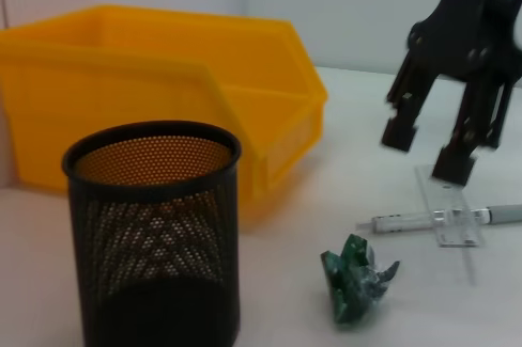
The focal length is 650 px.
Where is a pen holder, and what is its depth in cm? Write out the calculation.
Position in the image: (155, 230)
Endpoints: (73, 233), (238, 233)
Size in pixels = 238 − 73 = 165 px
Physical size ≈ 7.5 cm
Distance = focal length × physical size ÷ size in pixels = 650 × 7.5 ÷ 165 = 29.5 cm
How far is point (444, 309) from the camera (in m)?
0.37
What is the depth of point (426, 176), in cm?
53.6
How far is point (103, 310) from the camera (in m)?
0.30
